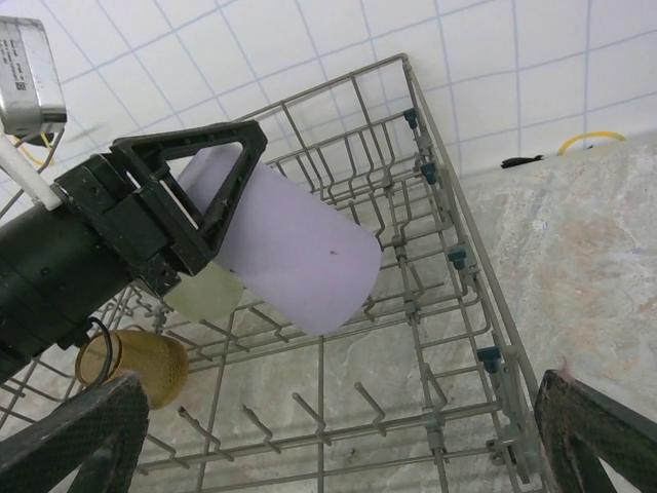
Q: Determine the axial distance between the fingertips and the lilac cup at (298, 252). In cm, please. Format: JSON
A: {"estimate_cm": 13.8}
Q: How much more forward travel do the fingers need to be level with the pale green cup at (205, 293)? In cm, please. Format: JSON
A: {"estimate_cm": 27.0}
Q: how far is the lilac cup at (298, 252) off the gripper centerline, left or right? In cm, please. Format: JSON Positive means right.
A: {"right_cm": -2.4}
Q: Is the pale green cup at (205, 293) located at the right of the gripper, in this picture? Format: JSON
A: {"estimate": false}
